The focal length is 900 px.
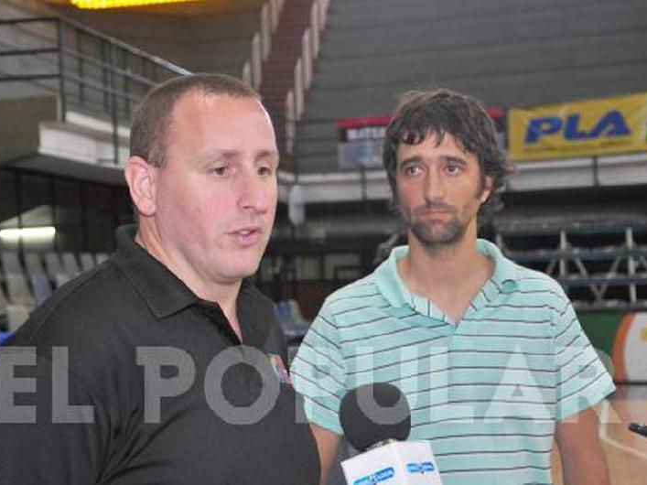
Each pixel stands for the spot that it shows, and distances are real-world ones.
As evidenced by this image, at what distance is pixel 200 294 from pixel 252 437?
0.84 ft

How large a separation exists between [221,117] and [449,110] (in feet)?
2.61

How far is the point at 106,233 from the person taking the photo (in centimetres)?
1367

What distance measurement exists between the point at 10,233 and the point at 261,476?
11.0 meters

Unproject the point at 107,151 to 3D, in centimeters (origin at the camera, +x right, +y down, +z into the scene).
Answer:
(-260, -110, 1084)

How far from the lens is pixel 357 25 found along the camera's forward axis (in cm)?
1861

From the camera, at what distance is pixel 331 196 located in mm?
14285

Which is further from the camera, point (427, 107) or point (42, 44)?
point (42, 44)

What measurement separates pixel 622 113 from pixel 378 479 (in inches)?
461

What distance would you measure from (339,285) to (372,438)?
1401 centimetres

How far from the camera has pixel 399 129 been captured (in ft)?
6.89

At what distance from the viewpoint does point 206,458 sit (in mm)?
1306

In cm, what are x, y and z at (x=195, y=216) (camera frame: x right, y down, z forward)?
(-20, -4, 141)

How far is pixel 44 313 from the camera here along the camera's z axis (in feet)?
4.17

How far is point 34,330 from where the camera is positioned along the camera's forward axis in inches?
48.9

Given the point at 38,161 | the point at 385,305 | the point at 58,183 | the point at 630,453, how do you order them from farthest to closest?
1. the point at 58,183
2. the point at 38,161
3. the point at 630,453
4. the point at 385,305

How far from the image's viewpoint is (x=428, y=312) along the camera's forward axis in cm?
198

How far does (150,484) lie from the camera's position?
126 cm

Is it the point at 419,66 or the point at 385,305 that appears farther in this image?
the point at 419,66

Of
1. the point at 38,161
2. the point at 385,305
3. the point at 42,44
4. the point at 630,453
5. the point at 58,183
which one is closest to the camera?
the point at 385,305

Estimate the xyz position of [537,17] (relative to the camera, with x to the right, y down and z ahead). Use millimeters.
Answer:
(4089, -4291, 17352)

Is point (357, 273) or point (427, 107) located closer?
point (427, 107)

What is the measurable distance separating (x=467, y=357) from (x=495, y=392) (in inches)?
3.7
